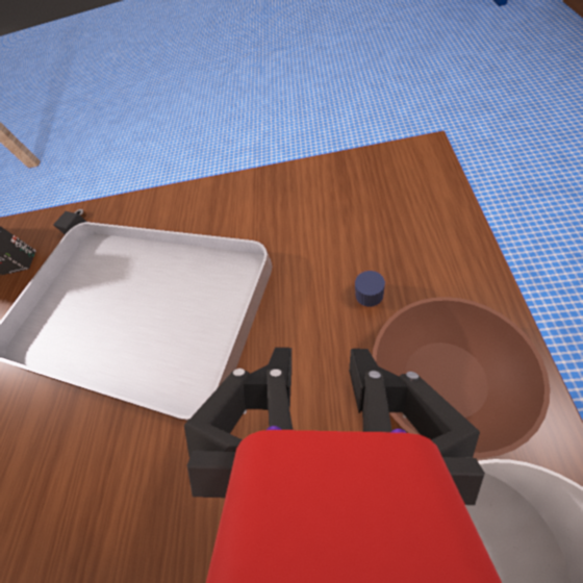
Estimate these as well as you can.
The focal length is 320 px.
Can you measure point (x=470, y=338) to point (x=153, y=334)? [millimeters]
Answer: 288
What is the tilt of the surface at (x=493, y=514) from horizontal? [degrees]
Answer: 0
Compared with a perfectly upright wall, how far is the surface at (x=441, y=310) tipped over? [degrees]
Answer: 29
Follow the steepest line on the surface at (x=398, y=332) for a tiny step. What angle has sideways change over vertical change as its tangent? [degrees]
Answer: 33
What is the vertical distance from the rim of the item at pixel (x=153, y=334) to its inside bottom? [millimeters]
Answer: 20
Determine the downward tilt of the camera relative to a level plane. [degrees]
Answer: 58
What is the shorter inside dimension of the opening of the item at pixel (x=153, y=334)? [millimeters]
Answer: 174
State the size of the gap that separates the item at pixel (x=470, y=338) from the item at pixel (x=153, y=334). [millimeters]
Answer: 116
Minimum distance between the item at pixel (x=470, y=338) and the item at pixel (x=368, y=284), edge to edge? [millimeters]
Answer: 28
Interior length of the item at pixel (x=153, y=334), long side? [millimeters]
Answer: 265
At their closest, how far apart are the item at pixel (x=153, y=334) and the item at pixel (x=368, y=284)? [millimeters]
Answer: 90
